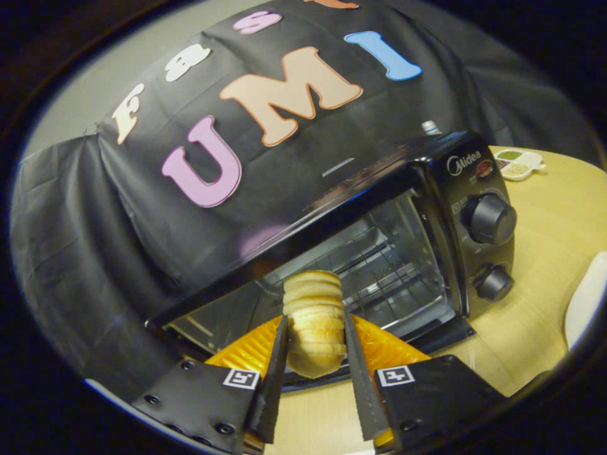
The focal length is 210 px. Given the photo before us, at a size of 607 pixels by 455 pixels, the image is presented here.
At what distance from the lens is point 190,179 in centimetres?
63.7

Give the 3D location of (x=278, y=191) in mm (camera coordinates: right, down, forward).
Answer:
(-77, -126, 625)

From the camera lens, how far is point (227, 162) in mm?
599

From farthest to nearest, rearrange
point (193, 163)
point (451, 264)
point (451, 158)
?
point (193, 163) > point (451, 264) > point (451, 158)

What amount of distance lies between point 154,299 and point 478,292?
94.0 cm

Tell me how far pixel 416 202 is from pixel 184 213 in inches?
30.48

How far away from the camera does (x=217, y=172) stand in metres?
0.617

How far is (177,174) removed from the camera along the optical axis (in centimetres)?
63.2

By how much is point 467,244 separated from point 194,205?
2.515 feet

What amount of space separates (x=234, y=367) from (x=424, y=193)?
0.145m

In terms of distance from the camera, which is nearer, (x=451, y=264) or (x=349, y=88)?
(x=451, y=264)

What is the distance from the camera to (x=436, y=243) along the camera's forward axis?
0.124 metres

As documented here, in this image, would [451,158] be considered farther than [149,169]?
No

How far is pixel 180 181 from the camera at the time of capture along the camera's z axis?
0.643 meters

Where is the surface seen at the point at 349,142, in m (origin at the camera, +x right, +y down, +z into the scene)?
(0.130, -0.284, 0.543)

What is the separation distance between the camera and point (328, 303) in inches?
5.18

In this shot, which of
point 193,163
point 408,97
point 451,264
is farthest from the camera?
point 193,163

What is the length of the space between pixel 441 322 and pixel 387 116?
0.612 metres

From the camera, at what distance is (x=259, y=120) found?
0.529m

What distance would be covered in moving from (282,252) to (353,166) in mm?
534

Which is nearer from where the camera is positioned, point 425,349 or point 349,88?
point 425,349

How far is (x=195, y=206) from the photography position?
67.5 centimetres

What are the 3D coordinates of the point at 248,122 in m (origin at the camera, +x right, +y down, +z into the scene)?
(-0.172, -0.362, 0.535)
